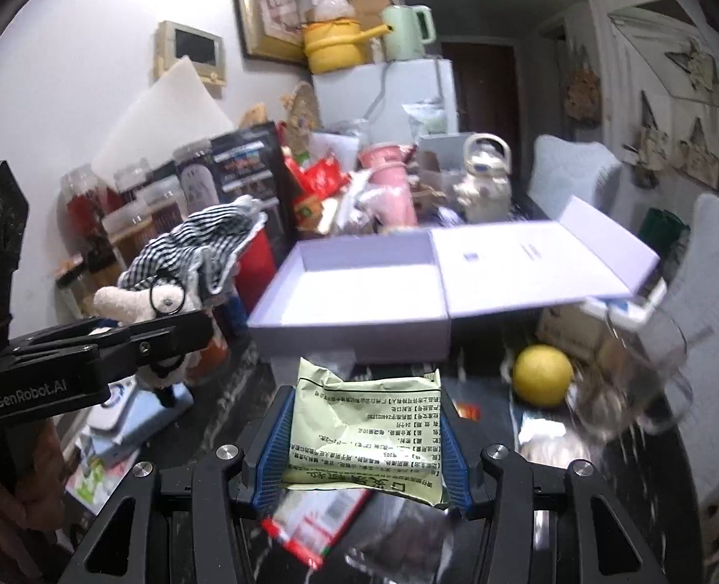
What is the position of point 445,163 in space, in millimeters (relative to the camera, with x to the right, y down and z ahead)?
(212, -322, 686)

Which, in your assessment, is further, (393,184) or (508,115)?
(508,115)

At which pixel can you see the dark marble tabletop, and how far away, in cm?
[251, 399], 30.6 cm

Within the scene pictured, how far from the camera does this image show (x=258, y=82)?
2.425 feet

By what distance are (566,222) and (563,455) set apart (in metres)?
0.36

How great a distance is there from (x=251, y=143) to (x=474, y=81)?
147.16 inches

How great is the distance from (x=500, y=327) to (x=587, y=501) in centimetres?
32.2

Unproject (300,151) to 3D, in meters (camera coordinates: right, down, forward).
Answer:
(-0.152, -0.365, 0.713)

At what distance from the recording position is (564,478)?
0.193 feet

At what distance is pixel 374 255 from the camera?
0.50 m

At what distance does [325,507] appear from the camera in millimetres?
185

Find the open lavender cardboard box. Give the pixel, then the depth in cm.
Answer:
(348,296), 44.3 cm

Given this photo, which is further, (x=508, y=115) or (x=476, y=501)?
(x=508, y=115)

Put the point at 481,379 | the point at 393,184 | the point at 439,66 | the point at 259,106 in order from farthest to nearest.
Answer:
the point at 439,66 > the point at 393,184 > the point at 259,106 > the point at 481,379

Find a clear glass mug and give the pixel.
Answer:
[639, 370]

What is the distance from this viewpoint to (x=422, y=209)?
2.023ft

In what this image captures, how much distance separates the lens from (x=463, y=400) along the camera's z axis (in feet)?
0.88

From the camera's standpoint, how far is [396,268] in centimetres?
49.1

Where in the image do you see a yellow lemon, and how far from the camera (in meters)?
(542, 376), 0.219 meters

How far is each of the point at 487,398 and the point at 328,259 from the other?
343 mm

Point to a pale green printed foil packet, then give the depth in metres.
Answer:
(369, 434), 0.098 metres

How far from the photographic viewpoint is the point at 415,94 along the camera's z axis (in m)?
0.91
